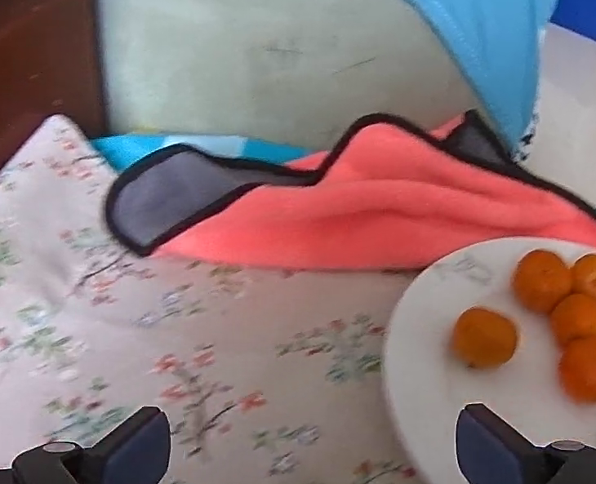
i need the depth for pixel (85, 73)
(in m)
0.407 metres
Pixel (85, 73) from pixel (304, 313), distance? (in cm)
24.0 centimetres
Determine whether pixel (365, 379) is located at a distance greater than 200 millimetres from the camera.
Yes
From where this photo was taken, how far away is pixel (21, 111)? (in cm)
34.2 centimetres
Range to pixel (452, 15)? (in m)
0.353 metres
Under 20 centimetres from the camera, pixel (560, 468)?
Yes
